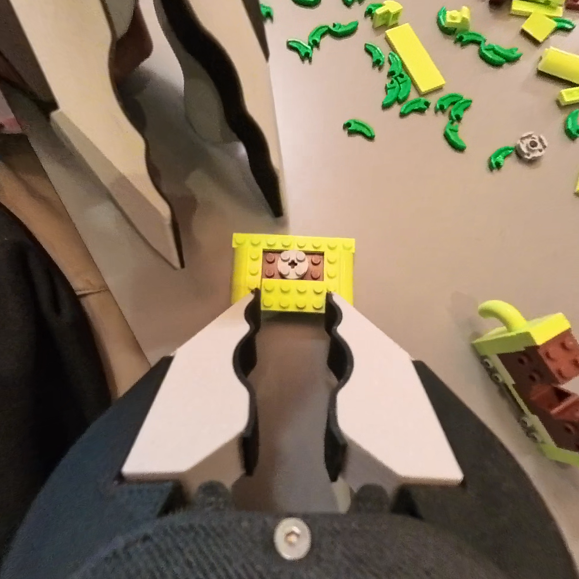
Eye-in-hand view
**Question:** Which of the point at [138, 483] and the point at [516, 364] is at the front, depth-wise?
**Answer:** Should be the point at [138, 483].

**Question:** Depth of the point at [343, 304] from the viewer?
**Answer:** Looks like 0.121 m.

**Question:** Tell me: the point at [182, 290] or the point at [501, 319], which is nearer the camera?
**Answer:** The point at [501, 319] is closest.

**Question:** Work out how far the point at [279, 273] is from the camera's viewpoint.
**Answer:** 0.164 m from the camera.

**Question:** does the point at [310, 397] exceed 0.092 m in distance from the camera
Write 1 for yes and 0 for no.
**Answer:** 1

